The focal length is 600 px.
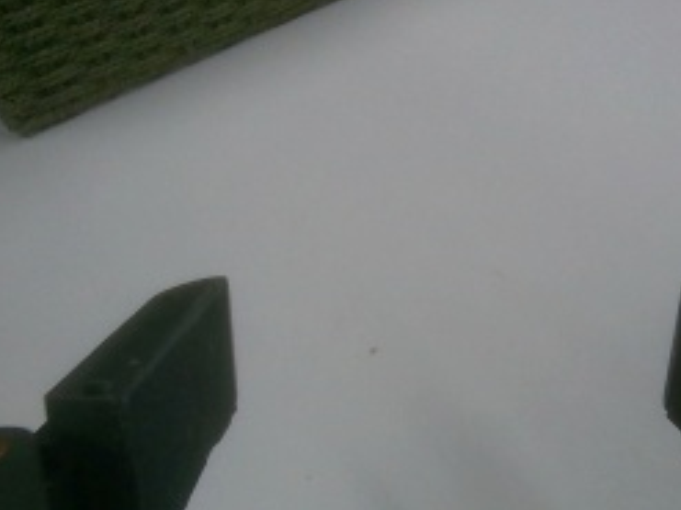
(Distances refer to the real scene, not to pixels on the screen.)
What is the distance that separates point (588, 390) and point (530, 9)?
297 mm

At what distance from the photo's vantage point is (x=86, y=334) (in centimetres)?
25.9

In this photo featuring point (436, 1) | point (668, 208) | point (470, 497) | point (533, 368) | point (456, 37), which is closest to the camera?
point (470, 497)

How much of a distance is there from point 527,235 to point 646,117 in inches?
4.40

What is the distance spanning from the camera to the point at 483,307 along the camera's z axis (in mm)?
236

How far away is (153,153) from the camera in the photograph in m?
0.345

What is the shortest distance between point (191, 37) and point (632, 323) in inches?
12.67

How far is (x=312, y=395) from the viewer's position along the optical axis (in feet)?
0.726

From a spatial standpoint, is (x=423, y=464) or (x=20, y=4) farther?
(x=20, y=4)

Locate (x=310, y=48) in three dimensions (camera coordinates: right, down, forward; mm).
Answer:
(-19, -137, 405)

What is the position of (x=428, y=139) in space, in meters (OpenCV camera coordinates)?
(0.048, -0.062, 0.318)

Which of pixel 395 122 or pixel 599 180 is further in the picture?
pixel 395 122

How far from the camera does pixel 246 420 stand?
0.219 meters

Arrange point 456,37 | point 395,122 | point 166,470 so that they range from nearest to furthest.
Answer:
point 166,470, point 395,122, point 456,37

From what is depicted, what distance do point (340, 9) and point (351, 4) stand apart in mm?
11

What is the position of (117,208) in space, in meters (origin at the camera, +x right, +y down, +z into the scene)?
(-0.112, -0.024, 0.316)

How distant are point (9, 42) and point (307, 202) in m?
0.193

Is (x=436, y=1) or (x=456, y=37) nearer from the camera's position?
(x=456, y=37)

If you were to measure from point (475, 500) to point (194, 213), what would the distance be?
19.2 cm

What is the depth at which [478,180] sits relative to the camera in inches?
11.38

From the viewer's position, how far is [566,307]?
0.230m

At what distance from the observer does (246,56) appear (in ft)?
1.344

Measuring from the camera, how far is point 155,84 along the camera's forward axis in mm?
400
